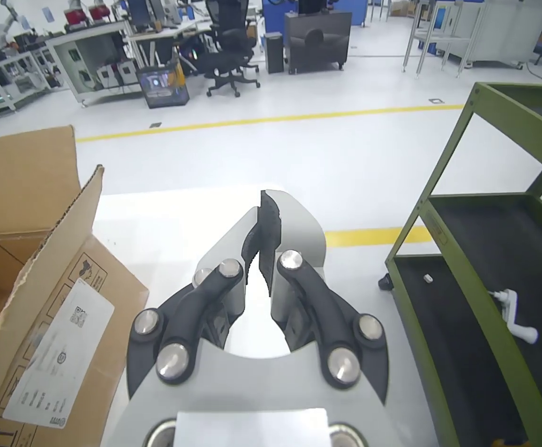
Input: Need the closer of point x=126, y=278 and point x=334, y=206 to the camera.
(1) point x=126, y=278 (2) point x=334, y=206
Output: 1
Input: Point x=371, y=372 or point x=124, y=191, farther from camera?
(1) point x=124, y=191 (2) point x=371, y=372
Output: 1
Input: Where along the depth axis is point x=236, y=164, counting from the camera?
(1) 2.935m (2) 1.707m
Output: 2
Input: Could you estimate how far point x=400, y=253 is from the camera?
(1) 0.618m (2) 1.110m
Output: 2
Input: Check whether the distance from the camera to point x=211, y=352 exceeds 0.05m.
(1) No (2) Yes
Output: 2
Input: How distant is point x=371, y=372 from point x=236, y=164?
(1) 1.742m (2) 2.539m
Output: 1
